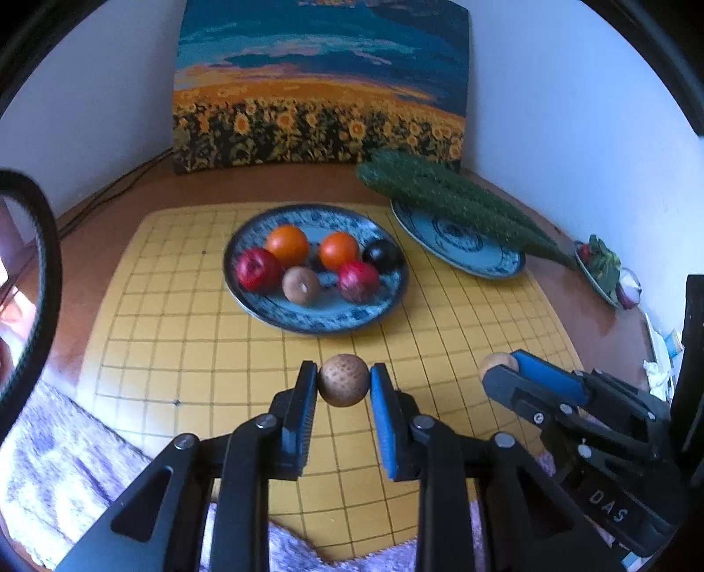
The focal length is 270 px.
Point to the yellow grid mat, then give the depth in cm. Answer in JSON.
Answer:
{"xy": [175, 352], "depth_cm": 15.5}

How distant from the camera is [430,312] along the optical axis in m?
0.213

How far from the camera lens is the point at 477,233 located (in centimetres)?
29.9

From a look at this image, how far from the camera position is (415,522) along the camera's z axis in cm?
11.1

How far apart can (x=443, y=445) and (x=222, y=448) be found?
6.7cm

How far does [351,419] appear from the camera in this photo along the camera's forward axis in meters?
0.149

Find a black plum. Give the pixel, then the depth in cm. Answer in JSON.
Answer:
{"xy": [380, 256], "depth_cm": 20.8}

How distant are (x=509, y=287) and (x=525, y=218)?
0.320 feet

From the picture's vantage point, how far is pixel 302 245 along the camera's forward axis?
0.650ft

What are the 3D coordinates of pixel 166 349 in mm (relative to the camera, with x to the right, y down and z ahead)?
(-119, 34, 155)

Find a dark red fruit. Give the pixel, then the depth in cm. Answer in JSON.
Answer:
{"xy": [357, 281], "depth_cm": 18.1}

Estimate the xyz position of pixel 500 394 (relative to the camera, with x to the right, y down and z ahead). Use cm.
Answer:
(7.8, 4.6, 10.8)

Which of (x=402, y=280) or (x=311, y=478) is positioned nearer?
(x=311, y=478)

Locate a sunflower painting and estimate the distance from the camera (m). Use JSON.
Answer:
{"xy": [317, 88], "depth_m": 0.299}

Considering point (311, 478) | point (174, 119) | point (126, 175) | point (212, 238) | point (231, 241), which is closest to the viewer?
point (311, 478)

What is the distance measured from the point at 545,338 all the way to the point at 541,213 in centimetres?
38.6

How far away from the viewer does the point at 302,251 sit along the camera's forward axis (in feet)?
0.651

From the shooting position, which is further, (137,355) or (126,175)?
(126,175)

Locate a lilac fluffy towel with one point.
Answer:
(66,461)

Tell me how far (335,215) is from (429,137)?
28.7 cm

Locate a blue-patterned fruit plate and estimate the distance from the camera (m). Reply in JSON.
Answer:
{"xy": [263, 308], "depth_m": 0.178}

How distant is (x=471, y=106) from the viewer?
39.6 centimetres

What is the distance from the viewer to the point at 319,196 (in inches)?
11.93
